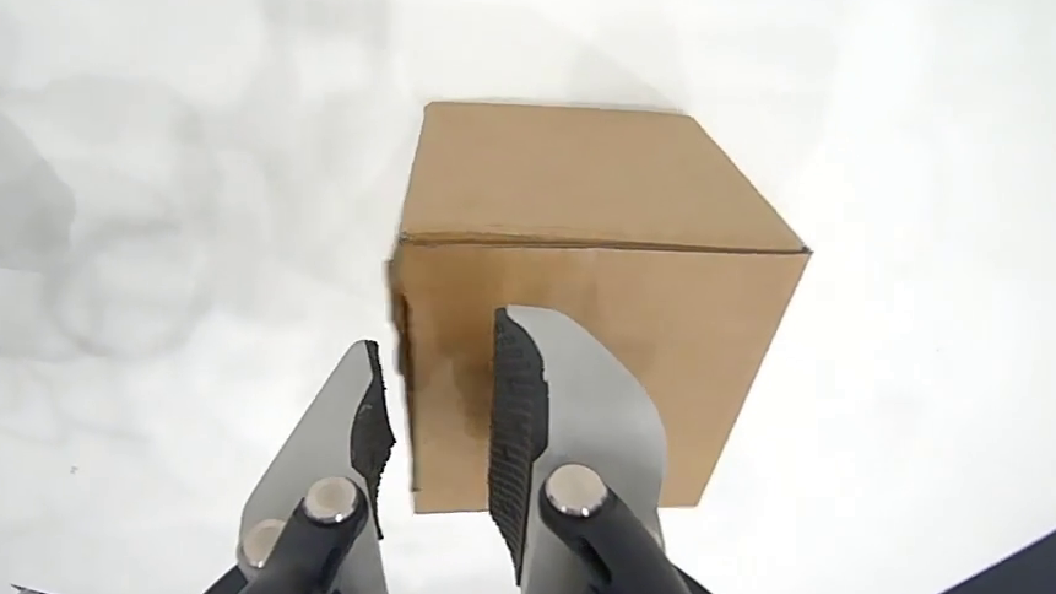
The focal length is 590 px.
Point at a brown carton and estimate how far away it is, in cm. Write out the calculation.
Location: (616, 219)
Edges: (394, 308), (784, 308)
Size in the image = 784 - 394 = 390 px
Physical size ≈ 8.4 cm
Depth = focal length × physical size / size in the image = 590 × 8.4 / 390 = 12.7 cm
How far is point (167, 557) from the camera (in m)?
0.32
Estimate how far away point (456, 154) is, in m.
0.14
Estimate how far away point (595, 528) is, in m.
0.08
